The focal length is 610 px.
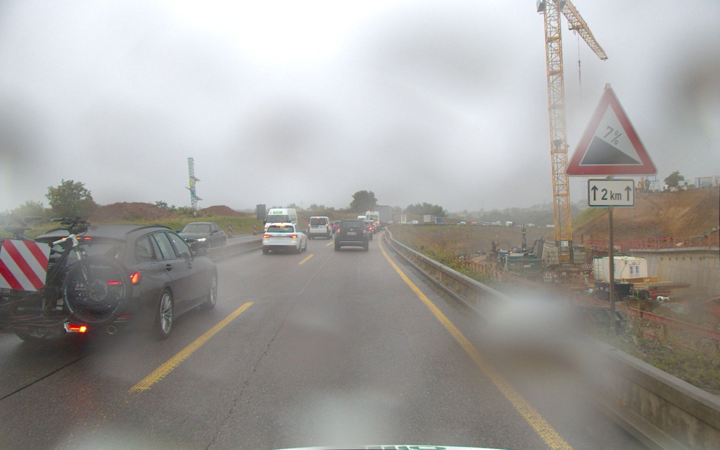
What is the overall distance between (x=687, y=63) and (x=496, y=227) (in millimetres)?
2796

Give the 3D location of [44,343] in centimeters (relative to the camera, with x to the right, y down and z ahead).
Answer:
(-295, 107, 557)

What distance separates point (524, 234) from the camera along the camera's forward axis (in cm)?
753

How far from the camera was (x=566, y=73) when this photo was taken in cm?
728

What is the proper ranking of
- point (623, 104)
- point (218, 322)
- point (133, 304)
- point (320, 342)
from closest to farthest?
point (133, 304) → point (623, 104) → point (320, 342) → point (218, 322)

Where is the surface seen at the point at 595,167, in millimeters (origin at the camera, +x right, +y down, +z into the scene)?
(2740, -610, 7237)

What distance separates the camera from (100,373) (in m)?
6.10

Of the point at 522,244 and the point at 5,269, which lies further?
the point at 522,244

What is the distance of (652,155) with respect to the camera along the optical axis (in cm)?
729

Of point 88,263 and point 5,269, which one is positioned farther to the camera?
point 88,263

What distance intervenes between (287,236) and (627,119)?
21.3 metres

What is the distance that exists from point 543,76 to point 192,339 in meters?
5.42

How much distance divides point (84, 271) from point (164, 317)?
0.93m

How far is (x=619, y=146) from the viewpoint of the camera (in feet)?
23.9

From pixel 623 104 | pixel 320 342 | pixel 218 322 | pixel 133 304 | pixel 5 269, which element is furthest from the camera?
pixel 218 322

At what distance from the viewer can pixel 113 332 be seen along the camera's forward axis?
6.37 metres

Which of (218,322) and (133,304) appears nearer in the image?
(133,304)

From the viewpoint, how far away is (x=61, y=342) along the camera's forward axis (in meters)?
5.98

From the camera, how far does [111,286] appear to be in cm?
611

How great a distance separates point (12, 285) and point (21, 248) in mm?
347

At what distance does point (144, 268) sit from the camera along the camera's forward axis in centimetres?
640

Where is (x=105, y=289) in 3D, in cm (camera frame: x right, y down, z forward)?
(-261, 65, 607)

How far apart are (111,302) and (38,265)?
81 centimetres
